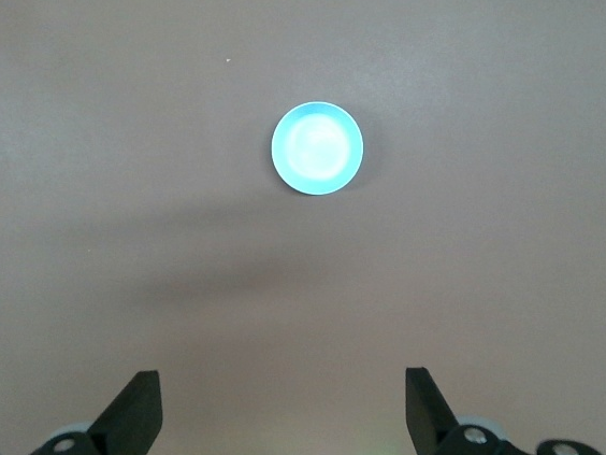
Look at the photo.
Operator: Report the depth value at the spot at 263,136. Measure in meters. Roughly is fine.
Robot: 0.59 m
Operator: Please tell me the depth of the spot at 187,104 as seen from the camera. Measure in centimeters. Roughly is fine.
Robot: 58 cm
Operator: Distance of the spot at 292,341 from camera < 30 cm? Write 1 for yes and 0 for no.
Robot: 0
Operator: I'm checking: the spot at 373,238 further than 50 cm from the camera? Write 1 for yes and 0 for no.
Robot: 1
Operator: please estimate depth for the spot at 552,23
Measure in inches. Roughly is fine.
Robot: 21 in
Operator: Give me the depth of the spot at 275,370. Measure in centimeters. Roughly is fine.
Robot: 66 cm
